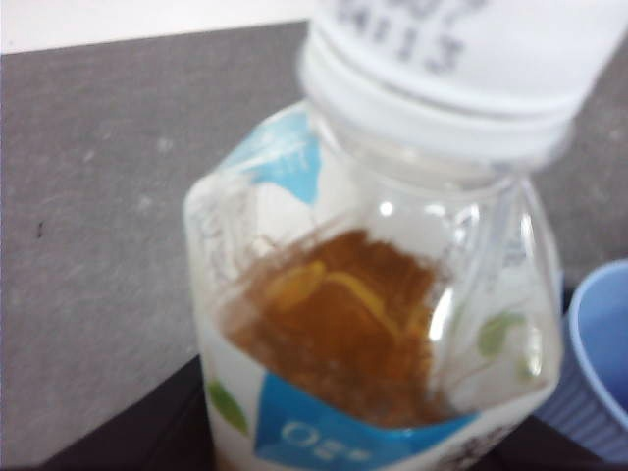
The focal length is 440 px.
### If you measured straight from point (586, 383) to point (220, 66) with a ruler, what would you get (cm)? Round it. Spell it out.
forty-six centimetres

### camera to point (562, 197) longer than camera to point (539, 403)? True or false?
true

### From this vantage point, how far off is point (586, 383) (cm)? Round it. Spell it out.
sixteen centimetres

